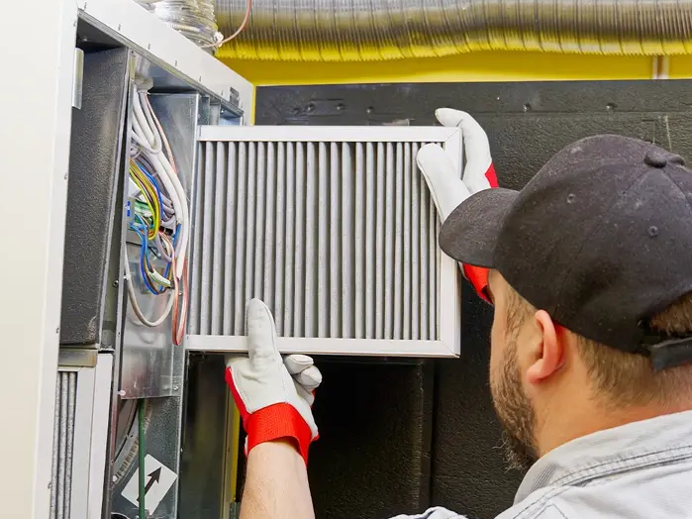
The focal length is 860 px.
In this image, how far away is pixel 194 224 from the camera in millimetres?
1412

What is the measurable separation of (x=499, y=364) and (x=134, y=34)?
0.66 meters

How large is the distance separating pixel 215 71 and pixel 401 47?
19.5 inches

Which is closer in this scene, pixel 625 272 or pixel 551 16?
pixel 625 272

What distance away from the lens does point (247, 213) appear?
141 centimetres

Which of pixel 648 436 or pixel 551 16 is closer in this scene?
pixel 648 436

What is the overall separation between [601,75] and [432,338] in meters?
0.86

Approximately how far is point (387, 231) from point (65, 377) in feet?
1.84

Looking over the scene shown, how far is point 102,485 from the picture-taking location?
43.7 inches

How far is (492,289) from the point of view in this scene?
1.20 m

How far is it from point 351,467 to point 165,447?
0.38 meters

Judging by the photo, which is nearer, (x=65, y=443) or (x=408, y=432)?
(x=65, y=443)

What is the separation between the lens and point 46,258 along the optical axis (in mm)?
922

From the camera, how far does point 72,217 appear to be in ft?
3.60

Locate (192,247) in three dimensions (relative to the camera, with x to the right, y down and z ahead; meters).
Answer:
(-0.25, -0.02, 1.41)

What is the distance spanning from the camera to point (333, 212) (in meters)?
1.40

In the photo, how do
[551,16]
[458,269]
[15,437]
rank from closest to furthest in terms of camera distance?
[15,437], [458,269], [551,16]

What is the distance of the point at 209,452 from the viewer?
154 centimetres

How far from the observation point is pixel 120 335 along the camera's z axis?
118 centimetres

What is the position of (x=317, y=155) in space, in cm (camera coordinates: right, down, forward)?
(-5, -17, 142)

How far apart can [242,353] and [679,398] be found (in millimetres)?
711

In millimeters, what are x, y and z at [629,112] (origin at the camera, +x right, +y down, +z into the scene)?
(517, -268, 1592)

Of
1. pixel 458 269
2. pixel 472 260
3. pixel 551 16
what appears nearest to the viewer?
pixel 472 260
